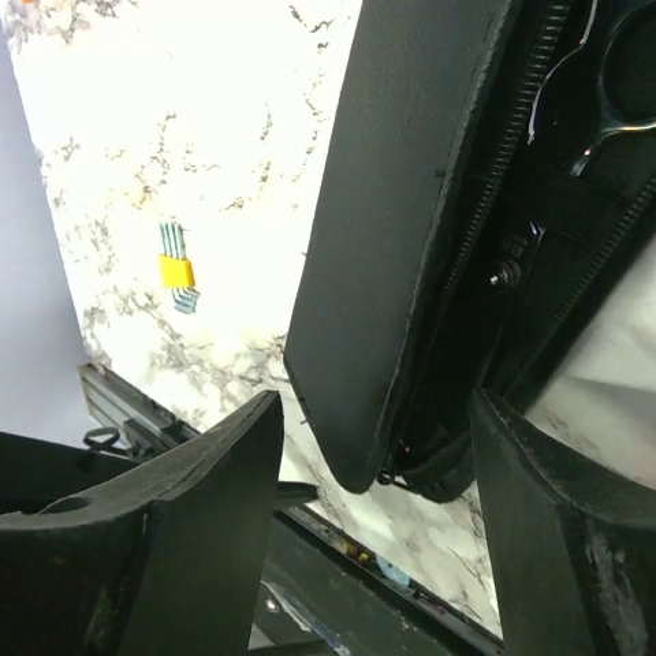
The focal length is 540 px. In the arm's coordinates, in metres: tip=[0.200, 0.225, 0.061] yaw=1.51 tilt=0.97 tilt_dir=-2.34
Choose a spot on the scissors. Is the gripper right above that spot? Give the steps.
Scissors: pixel (614, 122)
Going straight down, the gripper lands at: (456, 370)
Gap right in the picture ≈ 0.043 m
Gap up in the picture ≈ 0.072 m
Picture right, in the arm's axes = (cos(yaw), sin(yaw)) = (cos(1.51), sin(1.51)) = (0.061, 0.998)
Picture up, in the arm's axes = (-sin(yaw), cos(yaw)) = (-0.998, 0.061)
Move = gap right × picture right + gap up × picture up = 0.043 × (0.061, 0.998) + 0.072 × (-0.998, 0.061) = (-0.069, 0.047) m
New position = tip + move = (0.200, 0.225) + (-0.069, 0.047) = (0.131, 0.272) m
Distance to move = √((-0.069)² + 0.047²) = 0.083 m
Lined up (within 0.02 m)? 0.083 ≥ 0.02, so no
